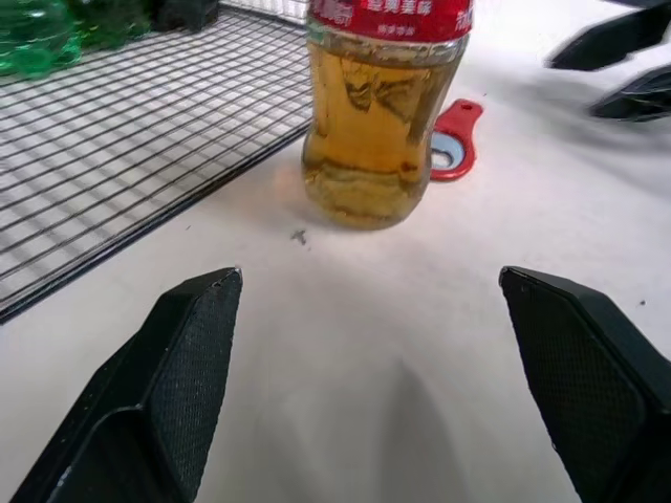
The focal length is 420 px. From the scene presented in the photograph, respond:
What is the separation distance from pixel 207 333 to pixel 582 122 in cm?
25.9

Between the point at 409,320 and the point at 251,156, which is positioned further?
the point at 251,156

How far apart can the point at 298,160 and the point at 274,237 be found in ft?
0.18

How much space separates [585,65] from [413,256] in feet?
0.75

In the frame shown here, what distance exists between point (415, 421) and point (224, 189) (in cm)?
12.2

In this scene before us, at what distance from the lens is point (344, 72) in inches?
5.43

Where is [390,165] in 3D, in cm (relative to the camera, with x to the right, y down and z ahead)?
(2.2, -3.4, 16.2)

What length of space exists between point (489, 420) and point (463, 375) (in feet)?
0.05

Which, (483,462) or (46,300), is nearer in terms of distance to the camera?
(483,462)

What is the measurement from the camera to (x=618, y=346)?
0.06 metres

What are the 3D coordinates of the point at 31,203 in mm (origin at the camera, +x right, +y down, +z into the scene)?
(-122, -20, 166)

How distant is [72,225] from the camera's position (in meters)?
0.16

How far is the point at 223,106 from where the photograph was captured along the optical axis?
233 millimetres

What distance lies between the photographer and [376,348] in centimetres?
12.6

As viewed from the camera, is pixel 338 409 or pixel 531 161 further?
pixel 531 161

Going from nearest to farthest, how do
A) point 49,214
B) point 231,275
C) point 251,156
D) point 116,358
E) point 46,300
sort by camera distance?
point 116,358, point 231,275, point 46,300, point 49,214, point 251,156

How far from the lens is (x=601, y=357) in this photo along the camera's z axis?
0.07m

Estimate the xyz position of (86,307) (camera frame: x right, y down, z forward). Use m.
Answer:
(-0.078, 0.017, 0.129)

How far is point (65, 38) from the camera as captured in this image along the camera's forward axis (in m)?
0.25

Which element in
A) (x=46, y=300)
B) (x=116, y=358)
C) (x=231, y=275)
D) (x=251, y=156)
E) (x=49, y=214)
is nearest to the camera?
(x=116, y=358)

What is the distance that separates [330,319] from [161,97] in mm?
177

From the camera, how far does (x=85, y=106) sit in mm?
221

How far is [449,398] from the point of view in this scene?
4.59 inches
